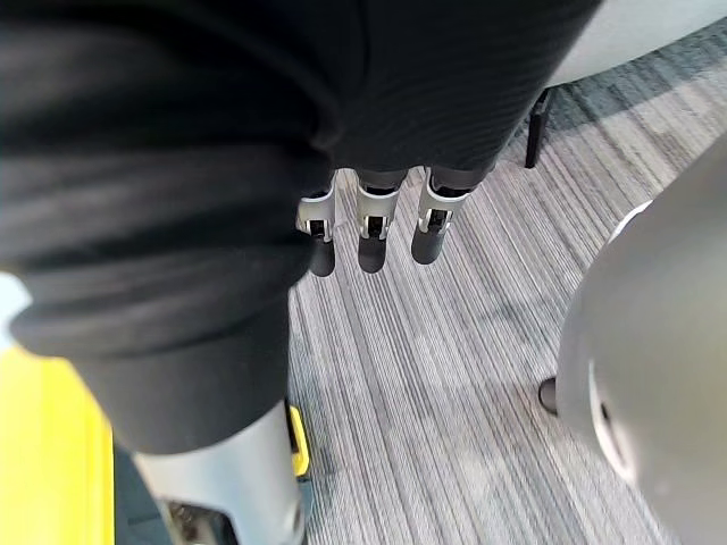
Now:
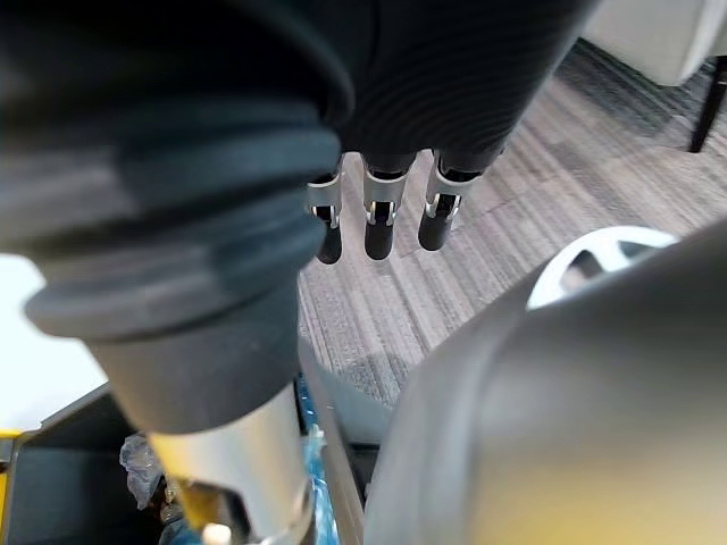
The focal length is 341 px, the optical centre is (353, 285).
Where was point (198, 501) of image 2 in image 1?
on the gripper
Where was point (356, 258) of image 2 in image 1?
hidden
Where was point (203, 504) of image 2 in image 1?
on the gripper
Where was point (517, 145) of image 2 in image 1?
hidden
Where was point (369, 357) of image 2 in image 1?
hidden
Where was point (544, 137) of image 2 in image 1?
hidden
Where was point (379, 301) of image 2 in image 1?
hidden
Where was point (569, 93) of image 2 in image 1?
hidden
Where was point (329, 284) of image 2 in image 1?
hidden
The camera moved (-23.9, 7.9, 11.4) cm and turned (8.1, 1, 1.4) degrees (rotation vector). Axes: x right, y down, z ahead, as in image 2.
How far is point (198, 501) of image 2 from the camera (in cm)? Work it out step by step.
In image 1: it moves with the camera, so can't triangulate
Depth ~ 6.0 cm
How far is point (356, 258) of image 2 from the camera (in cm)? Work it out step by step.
In image 1: hidden, so can't triangulate
Depth ~ 69.8 cm
